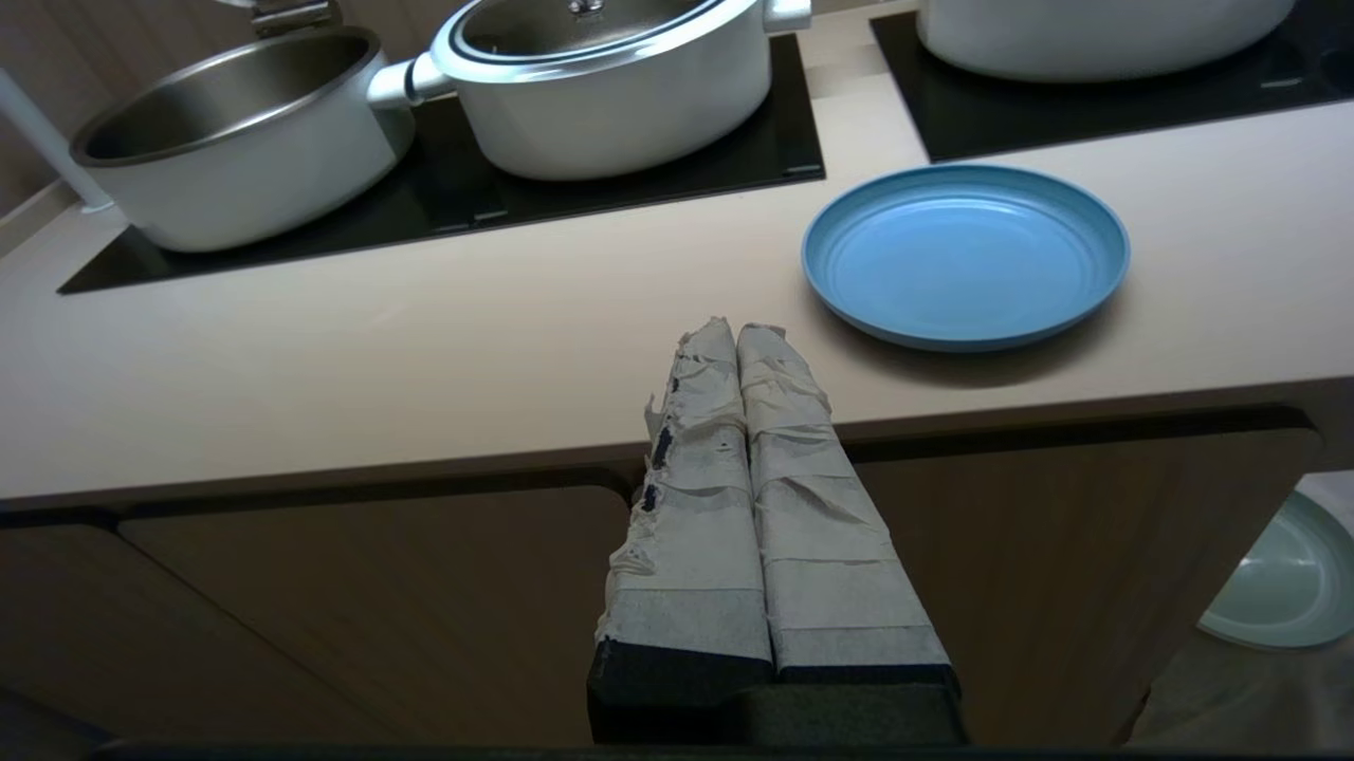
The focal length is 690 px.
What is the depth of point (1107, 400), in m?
0.368
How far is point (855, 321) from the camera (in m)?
0.418
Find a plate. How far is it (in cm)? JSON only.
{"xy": [966, 251], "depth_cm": 46.8}
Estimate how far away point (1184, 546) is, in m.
0.457
